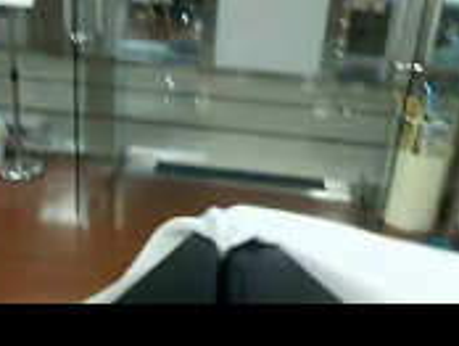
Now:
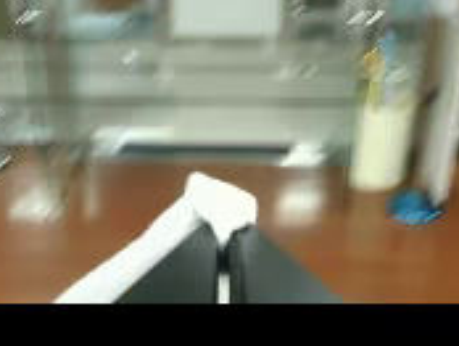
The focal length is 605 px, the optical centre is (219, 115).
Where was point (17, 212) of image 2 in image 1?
[48, 216]
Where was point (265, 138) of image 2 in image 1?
[299, 172]
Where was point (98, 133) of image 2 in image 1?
[133, 150]
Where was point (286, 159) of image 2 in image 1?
[318, 192]
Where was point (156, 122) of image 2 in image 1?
[193, 145]
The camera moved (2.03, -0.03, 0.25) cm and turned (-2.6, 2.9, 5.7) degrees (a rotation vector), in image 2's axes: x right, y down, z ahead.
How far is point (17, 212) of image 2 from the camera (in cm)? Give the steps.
Same point in image 1: (48, 216)
Lens distortion: small
Corrected for the turn = (48, 216) rotated by (2.6, -2.9, -5.7) degrees = (26, 207)
Shift in x = 26 - 17 = 9 px, too small to triangulate
Depth ≈ 131.2 cm
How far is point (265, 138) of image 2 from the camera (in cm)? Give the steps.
Same point in image 1: (299, 172)
Lens distortion: small
Corrected for the turn = (299, 172) rotated by (2.6, -2.9, -5.7) degrees = (272, 138)
Shift in x = 272 - 265 = 7 px, too small to triangulate
Depth ≈ 162.0 cm
